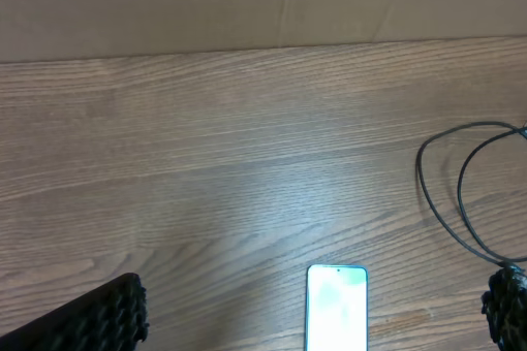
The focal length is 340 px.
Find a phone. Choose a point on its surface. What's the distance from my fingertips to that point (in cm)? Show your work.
Where the fingertips would meet: pixel (303, 292), depth ≈ 9.5 cm
Phone: pixel (337, 289), depth ≈ 41.1 cm
Forward = object depth - fingertip depth = 41.1 - 9.5 = 31.6 cm
Right of the fingertips ≈ 3.9 cm
Down from the fingertips ≈ 10.9 cm
Distance = √(forward² + right² + down²) = √(31.6² + 3.9² + 10.9²) = 33.7 cm
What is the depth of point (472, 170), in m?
0.493
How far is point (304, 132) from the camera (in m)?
0.461
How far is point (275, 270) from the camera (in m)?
0.411
